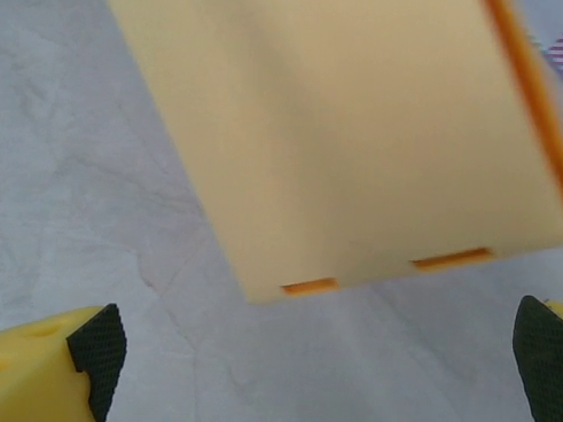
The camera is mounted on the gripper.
Q1. If the end effector should aim straight at the yellow-orange thin-card paper box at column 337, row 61, what in-plane move is needed? Answer in a sentence.
A1. I'd say 0.004 m to the right and 0.046 m up.

